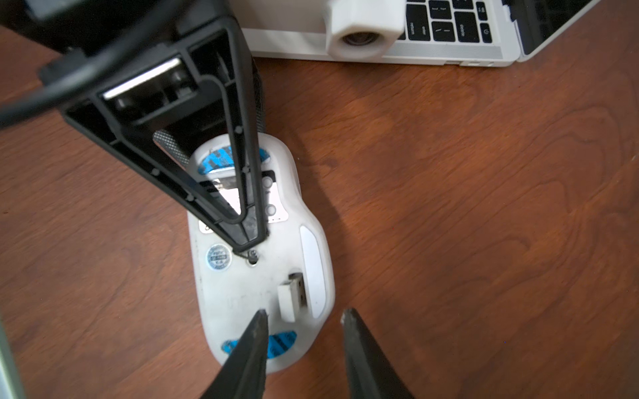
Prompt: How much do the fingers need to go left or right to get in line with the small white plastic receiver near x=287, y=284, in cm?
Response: 1.0 cm to the left.

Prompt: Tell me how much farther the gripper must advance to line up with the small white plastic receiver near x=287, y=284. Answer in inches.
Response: ~0.3 in.

